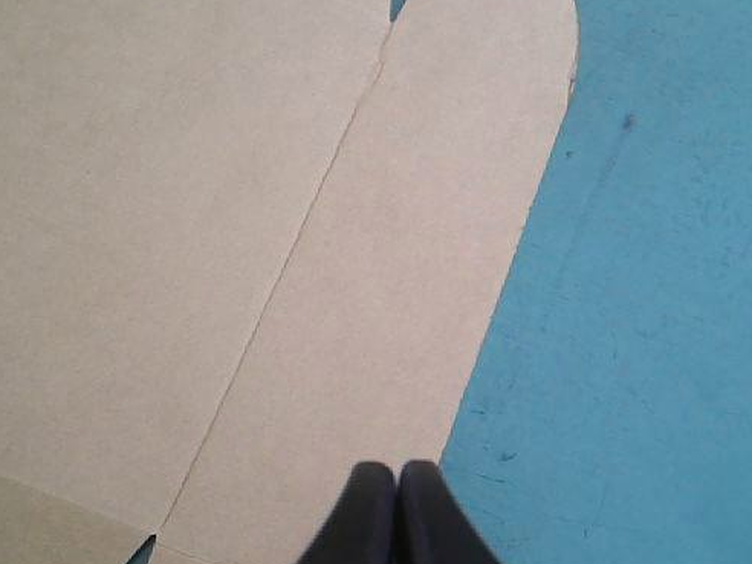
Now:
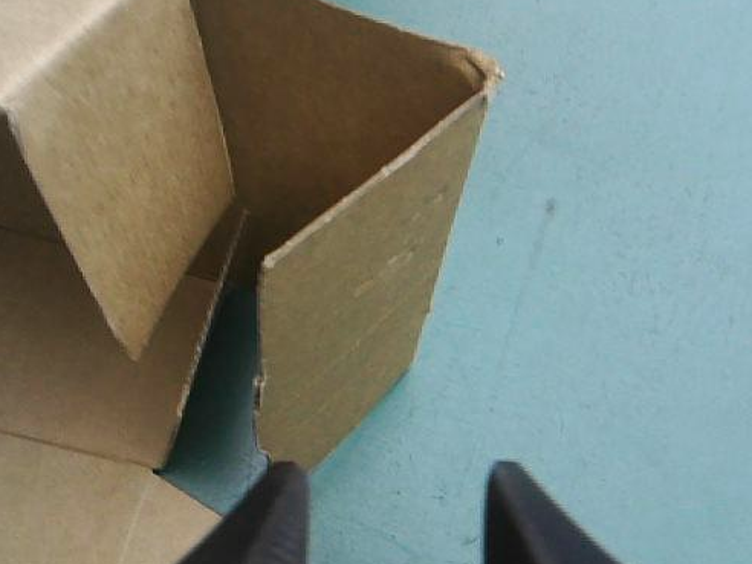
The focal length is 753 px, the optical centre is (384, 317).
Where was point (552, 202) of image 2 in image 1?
[630, 117]
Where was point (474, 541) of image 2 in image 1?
[510, 459]
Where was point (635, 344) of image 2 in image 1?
[702, 275]
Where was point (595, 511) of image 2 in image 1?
[640, 441]
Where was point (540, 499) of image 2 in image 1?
on the gripper
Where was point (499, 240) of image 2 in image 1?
[569, 153]
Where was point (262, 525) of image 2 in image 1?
on the gripper
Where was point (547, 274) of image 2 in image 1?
[617, 193]
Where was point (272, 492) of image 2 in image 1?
on the gripper
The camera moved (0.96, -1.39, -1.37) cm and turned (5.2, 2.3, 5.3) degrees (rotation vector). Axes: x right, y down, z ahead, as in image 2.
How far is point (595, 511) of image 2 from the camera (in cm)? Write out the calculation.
Match in image 1: (640, 441)
Lens distortion: small
With the camera's turn undone = (640, 441) rotated by (-5.2, -2.3, -5.3) degrees = (624, 487)
Parallax in x = 624 - 595 = 29 px
Pixels from centre = 624 - 384 = 240 px
Depth = (focal length × move right - pixels from centre × move ahead) / parallax = (753 × 0.96 - 240 × (-1.37)) / 29 = (722.88 - (-328.8)) / 29 = 1051.68 / 29 = 36.3 cm
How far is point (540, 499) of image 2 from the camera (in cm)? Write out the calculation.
Match in image 1: it moves with the camera, so can't triangulate
Estimated depth ≈ 10.6 cm
